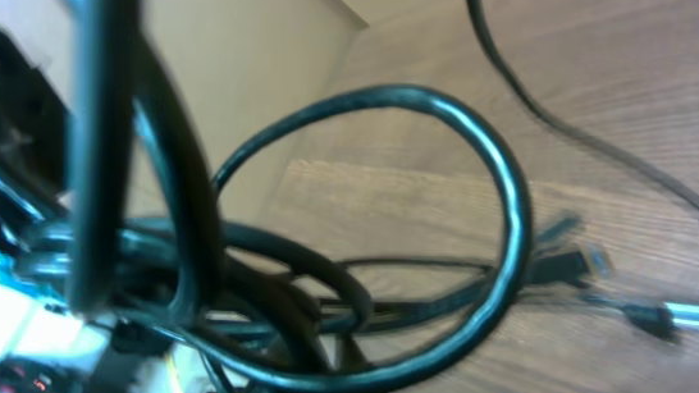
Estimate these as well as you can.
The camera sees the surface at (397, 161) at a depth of 66.9 centimeters.
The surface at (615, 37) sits 46.9 centimeters from the camera.
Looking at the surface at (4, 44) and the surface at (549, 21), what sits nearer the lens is the surface at (4, 44).
